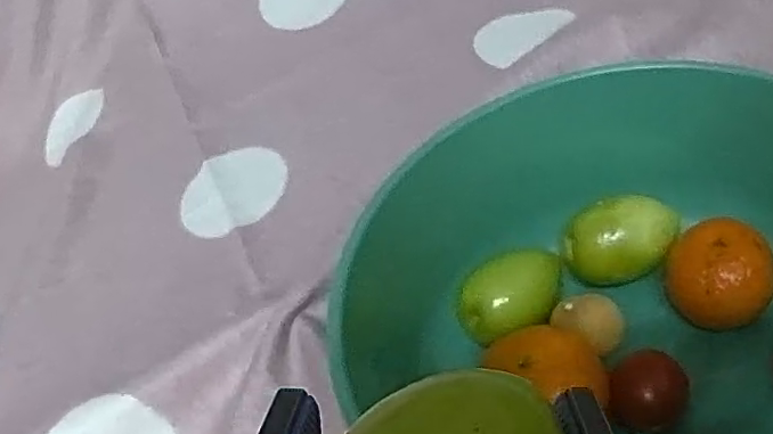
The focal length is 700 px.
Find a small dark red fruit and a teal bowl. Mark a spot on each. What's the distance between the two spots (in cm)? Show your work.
Small dark red fruit: pixel (650, 390), depth: about 22.6 cm
Teal bowl: pixel (771, 153), depth: about 25.8 cm
Gap in the image plane: about 10.5 cm
Depth gap = 25.8 - 22.6 = 3.2 cm
Straight-line distance = sqrt(gap in the image plane^2 + depth gap^2) = sqrt(10.5^2 + 3.2^2) = 11.0 cm
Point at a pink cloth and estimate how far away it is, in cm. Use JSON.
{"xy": [131, 101], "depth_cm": 46.1}
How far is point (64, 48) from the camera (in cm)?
48.4
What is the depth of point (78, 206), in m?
0.41
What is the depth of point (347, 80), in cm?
43.8
